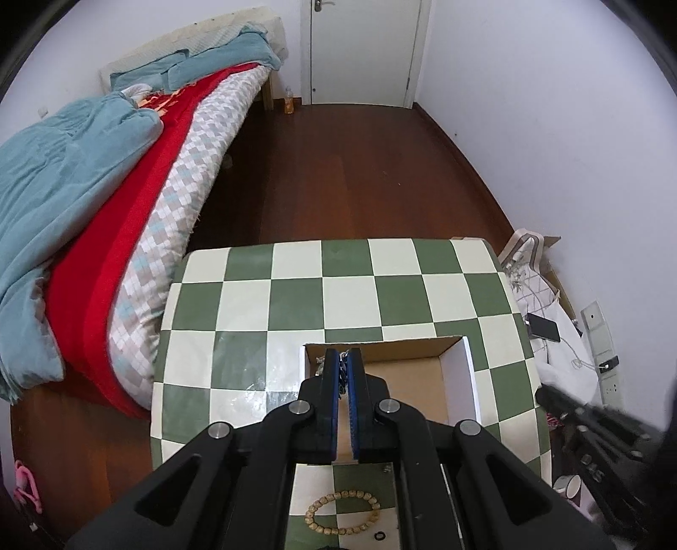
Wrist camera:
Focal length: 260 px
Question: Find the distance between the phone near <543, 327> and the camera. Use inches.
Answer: 23.0 inches

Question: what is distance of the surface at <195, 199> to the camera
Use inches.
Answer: 18.9 inches

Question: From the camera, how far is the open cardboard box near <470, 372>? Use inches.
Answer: 9.2 inches

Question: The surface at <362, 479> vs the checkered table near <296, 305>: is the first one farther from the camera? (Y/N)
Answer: N

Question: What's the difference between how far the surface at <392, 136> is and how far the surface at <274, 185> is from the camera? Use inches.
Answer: 12.7 inches

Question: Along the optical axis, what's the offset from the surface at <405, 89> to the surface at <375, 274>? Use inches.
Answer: -48.4 inches

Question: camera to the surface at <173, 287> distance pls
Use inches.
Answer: 13.5 inches

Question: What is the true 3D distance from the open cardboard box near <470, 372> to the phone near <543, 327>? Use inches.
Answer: 22.9 inches

